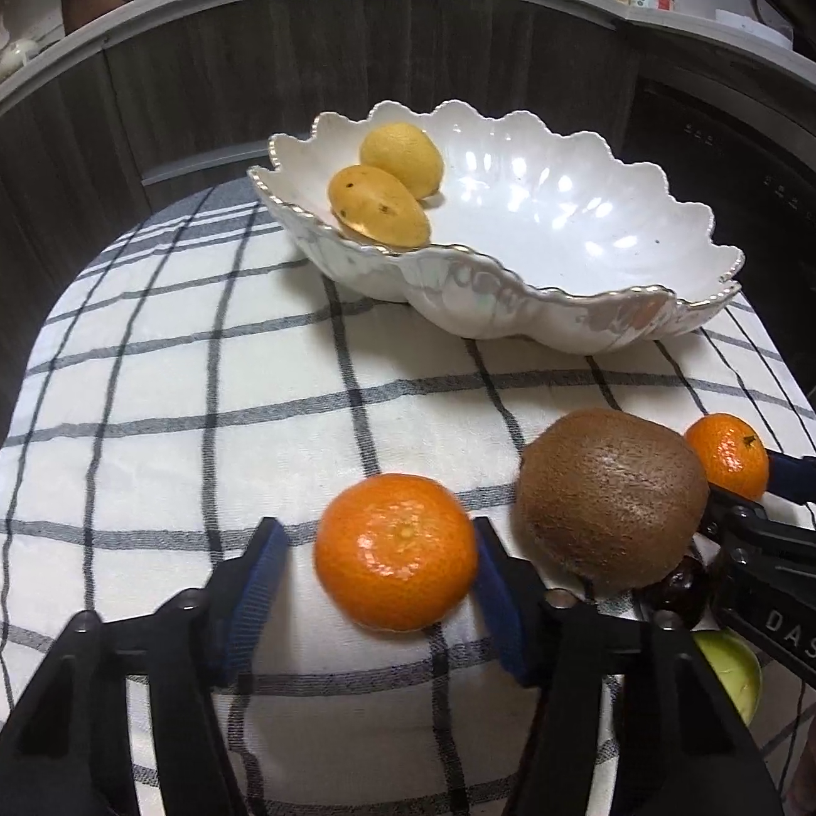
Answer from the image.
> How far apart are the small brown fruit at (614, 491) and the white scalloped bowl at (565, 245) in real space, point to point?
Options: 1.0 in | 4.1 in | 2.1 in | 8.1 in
8.1 in
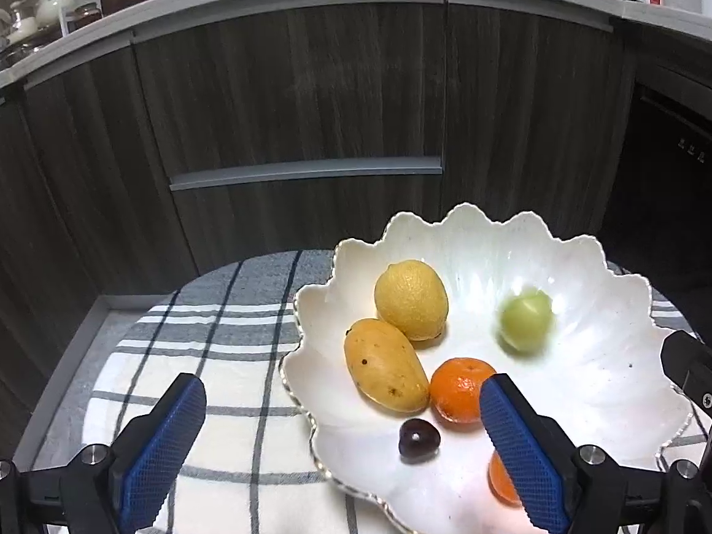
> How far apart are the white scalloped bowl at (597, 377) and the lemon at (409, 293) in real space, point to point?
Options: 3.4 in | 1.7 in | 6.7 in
6.7 in
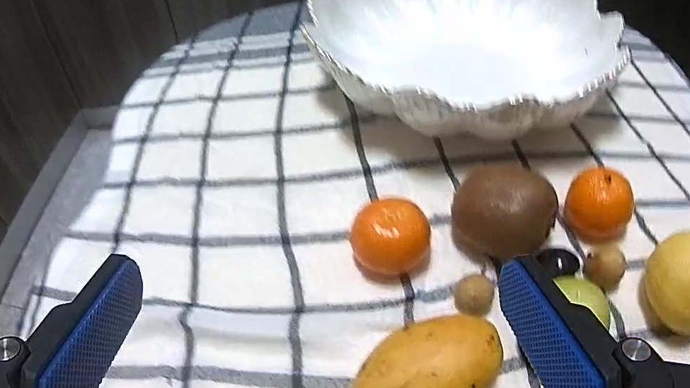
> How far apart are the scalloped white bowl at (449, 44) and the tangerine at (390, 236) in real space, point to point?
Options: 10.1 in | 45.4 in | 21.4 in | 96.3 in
10.1 in
